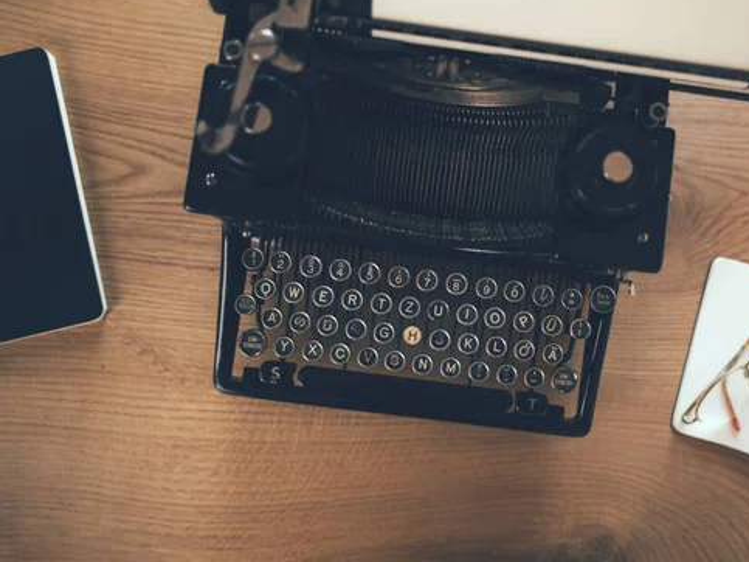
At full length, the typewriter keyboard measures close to 267 mm.
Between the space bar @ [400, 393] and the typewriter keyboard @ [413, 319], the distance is 56 mm.
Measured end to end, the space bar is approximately 149 mm.
